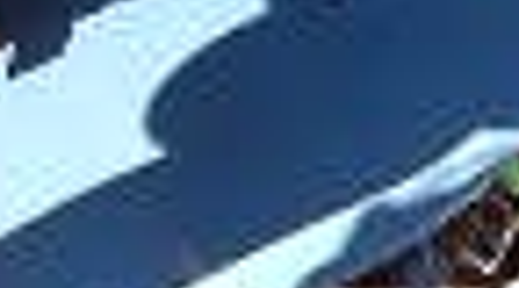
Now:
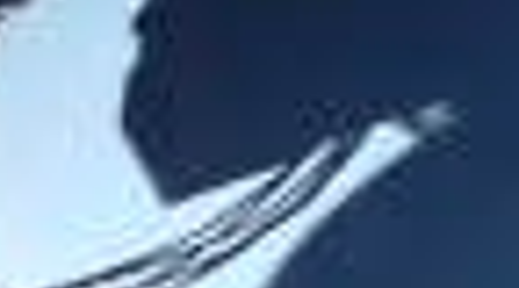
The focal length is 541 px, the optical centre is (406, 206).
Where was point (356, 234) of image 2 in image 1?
[207, 50]
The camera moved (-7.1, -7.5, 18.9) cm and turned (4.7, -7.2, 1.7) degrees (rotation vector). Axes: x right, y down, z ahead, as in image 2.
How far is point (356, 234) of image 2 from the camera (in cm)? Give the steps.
Match in image 1: (207, 50)
Lens distortion: too large to triangulate
Depth ≈ 14.9 cm
